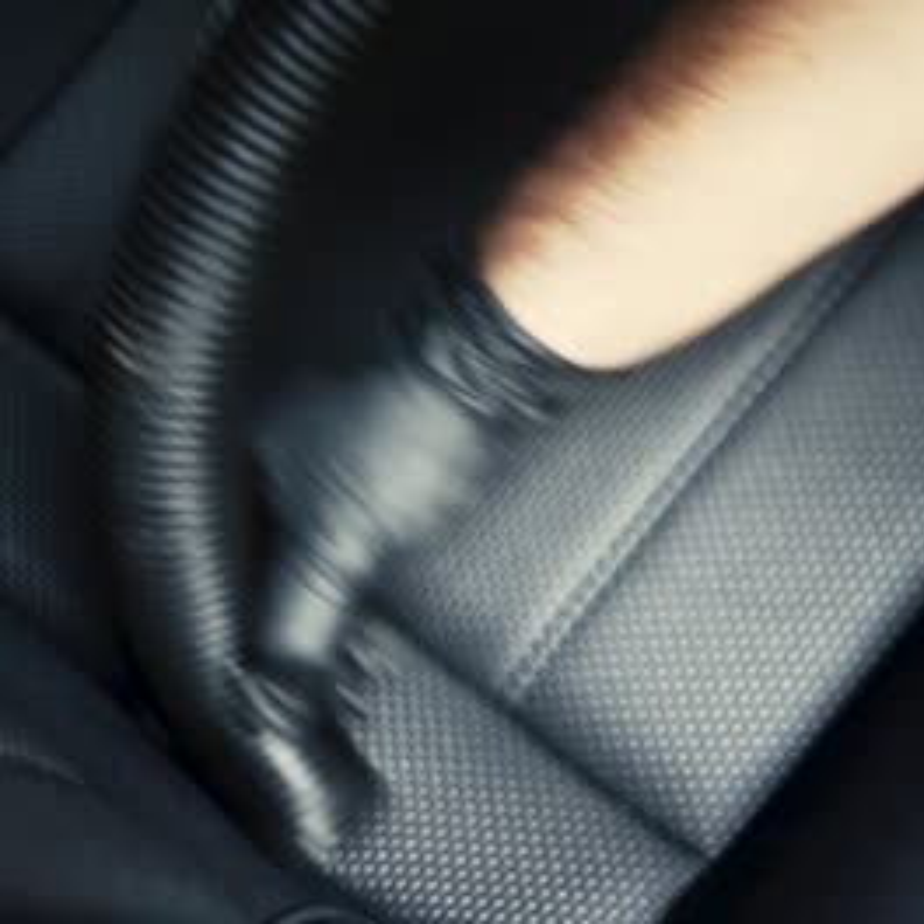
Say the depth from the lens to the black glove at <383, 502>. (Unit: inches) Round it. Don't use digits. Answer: forty-one inches
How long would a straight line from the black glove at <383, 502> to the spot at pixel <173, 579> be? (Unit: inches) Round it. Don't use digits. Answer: three inches
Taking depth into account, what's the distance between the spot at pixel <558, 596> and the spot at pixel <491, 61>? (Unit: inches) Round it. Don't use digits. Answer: eight inches
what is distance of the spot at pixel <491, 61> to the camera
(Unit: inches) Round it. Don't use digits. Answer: forty-four inches
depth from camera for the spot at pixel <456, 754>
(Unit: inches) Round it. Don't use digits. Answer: forty-four inches
